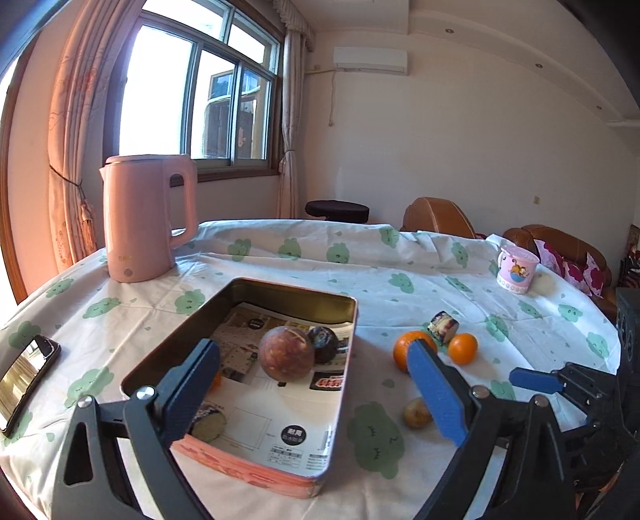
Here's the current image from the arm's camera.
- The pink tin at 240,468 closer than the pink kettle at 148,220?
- yes
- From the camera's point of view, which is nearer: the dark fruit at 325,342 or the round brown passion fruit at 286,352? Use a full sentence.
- Measured from the camera, the closer of the dark fruit at 325,342 and the round brown passion fruit at 286,352 is the round brown passion fruit.
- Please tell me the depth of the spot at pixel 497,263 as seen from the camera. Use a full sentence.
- The picture puts the spot at pixel 497,263 at a depth of 19 inches.
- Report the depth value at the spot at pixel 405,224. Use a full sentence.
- The picture puts the spot at pixel 405,224 at a depth of 82 inches.
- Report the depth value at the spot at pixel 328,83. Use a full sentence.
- Along the camera's viewing axis, the spot at pixel 328,83 is 82 inches out.
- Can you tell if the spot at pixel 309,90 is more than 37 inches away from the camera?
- yes
